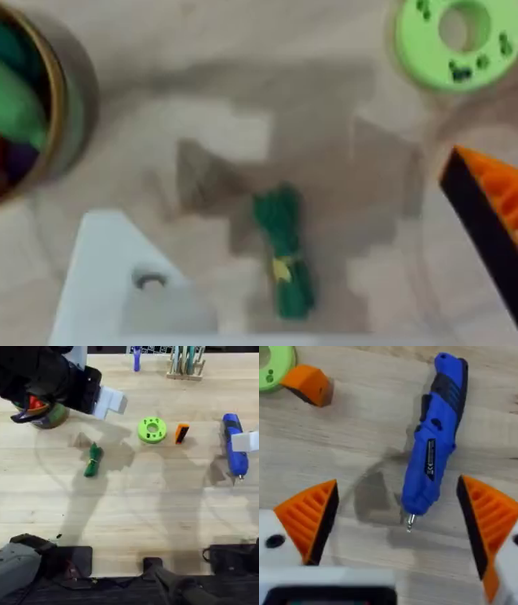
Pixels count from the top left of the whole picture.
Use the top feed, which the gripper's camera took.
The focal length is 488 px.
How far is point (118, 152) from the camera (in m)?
0.403
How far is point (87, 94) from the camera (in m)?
0.406
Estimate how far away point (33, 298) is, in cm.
40.2
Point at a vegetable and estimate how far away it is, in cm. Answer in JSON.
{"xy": [287, 252], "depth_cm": 37.9}
